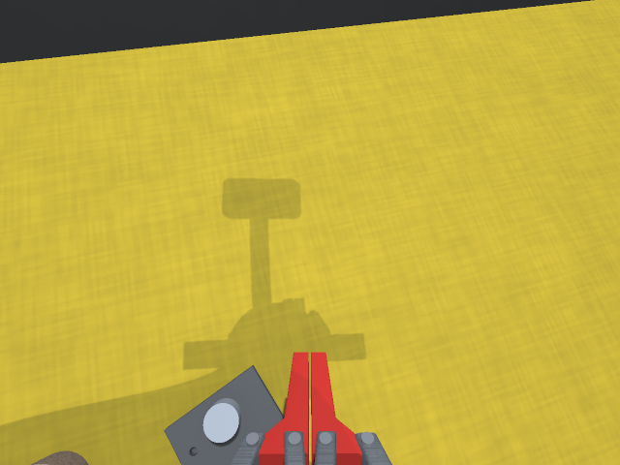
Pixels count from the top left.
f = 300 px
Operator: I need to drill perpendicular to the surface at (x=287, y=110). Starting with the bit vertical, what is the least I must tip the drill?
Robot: 0 deg.
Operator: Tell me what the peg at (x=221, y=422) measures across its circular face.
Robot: 2 centimeters.
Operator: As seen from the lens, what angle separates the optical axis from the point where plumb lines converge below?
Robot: 19 deg.
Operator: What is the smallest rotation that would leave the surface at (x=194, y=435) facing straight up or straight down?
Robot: 0 deg.
